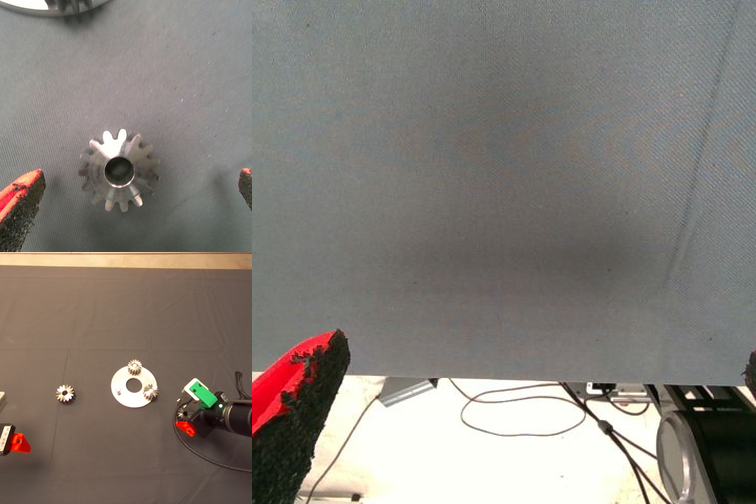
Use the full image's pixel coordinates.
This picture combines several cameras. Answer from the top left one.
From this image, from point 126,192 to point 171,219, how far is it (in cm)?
4.6

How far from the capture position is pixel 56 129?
0.390 feet

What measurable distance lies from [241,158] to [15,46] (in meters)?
0.154

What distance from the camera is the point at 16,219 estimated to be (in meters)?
0.073

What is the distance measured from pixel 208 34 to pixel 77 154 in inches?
4.34

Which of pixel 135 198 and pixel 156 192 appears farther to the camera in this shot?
pixel 156 192

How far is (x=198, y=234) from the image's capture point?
12.9 centimetres

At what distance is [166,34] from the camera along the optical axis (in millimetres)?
122

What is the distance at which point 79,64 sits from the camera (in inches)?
4.67

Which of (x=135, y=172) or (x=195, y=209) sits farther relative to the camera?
(x=195, y=209)

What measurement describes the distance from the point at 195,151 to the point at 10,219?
102mm

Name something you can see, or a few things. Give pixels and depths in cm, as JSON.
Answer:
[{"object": "smaller gear", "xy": [118, 171], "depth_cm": 11.3}]

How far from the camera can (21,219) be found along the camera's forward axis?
0.248ft

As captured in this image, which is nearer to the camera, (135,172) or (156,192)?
(135,172)

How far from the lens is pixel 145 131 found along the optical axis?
0.123 meters

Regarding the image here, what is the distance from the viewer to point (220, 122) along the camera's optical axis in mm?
127

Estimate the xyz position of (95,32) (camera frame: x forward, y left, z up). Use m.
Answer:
(0.119, 0.018, 0.056)

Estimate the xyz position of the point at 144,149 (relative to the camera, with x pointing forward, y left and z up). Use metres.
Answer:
(0.104, -0.009, -0.012)
